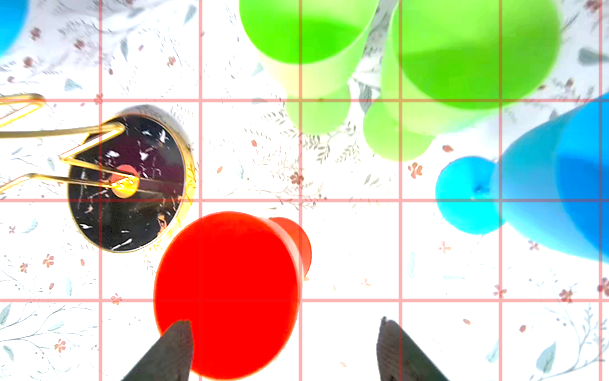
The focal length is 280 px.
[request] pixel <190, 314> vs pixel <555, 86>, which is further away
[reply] Pixel <555, 86>.
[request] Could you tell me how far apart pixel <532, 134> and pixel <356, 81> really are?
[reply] 188 mm.
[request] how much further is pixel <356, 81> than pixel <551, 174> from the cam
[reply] 176 mm.
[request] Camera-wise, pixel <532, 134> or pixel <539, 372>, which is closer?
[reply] Pixel <532, 134>.
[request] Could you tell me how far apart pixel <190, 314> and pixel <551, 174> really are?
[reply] 211 mm.
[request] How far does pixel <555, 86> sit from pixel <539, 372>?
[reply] 263 mm.
